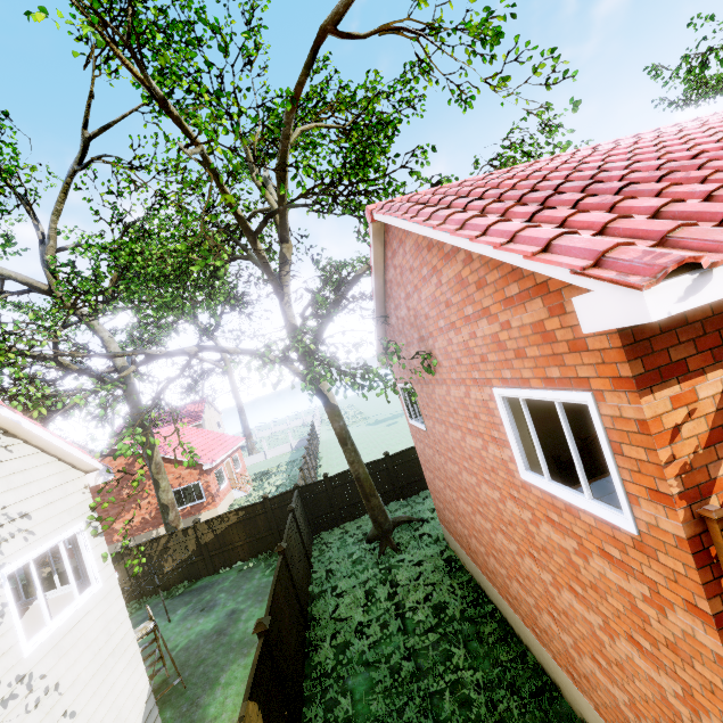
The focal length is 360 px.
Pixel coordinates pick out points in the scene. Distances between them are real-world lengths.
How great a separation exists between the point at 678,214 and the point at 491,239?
151cm

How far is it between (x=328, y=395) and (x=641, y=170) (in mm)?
10717

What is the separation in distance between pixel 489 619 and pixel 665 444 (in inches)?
315

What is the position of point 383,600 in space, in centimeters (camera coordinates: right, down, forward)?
(65, 706, 1075)

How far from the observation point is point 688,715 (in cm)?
354

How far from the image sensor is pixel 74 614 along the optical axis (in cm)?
676

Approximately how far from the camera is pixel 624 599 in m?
3.95

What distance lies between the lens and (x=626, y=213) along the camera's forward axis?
3524 mm

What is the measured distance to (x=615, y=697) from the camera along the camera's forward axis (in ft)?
15.7

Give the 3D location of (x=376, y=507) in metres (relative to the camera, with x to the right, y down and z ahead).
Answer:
(0.56, 5.46, 13.63)

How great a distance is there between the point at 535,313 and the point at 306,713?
953 centimetres

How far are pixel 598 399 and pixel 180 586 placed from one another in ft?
61.6

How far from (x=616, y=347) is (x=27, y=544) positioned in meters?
9.14

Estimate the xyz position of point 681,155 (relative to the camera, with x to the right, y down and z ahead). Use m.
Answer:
(4.34, -2.79, 4.95)

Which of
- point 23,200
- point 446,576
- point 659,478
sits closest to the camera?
point 659,478

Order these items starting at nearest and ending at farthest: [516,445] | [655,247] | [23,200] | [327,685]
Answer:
[655,247] → [516,445] → [327,685] → [23,200]

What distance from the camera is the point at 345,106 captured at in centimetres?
1233

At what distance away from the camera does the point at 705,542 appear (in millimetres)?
2936

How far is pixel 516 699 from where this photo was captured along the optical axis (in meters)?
6.76

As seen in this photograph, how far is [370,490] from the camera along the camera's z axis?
1367 cm

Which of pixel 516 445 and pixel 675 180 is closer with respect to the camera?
pixel 675 180

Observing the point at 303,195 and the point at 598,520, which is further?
the point at 303,195

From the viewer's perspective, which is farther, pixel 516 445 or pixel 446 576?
pixel 446 576
